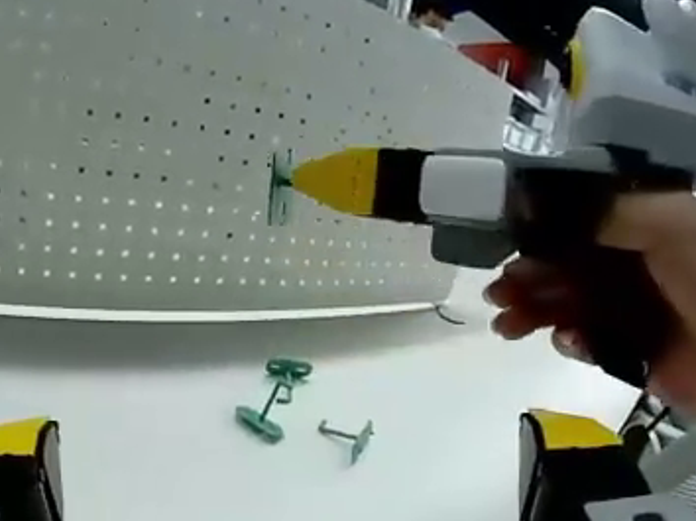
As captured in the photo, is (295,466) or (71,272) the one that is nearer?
(295,466)

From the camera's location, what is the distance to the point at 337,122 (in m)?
0.424

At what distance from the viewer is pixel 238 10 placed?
31.5cm

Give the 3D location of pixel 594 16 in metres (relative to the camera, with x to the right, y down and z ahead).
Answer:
(0.101, -0.090, 0.120)

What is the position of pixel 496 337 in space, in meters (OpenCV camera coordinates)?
(0.236, 0.122, 0.624)

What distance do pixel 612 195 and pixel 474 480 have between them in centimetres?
29.5

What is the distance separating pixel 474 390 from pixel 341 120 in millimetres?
342

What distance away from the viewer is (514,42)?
12.826 feet

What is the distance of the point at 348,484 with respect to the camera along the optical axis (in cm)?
28.6

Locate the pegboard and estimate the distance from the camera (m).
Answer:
(126, 116), 0.303 m

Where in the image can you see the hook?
[282, 187]

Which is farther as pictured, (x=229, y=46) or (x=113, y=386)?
(x=229, y=46)

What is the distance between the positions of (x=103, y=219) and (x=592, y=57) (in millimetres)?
377

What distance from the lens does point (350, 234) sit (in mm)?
501

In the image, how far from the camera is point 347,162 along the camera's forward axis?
0.530 feet

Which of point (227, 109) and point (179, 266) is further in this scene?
point (179, 266)

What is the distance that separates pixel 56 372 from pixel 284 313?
0.283 m

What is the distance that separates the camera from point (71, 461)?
21.1 cm

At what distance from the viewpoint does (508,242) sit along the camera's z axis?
14.1 centimetres
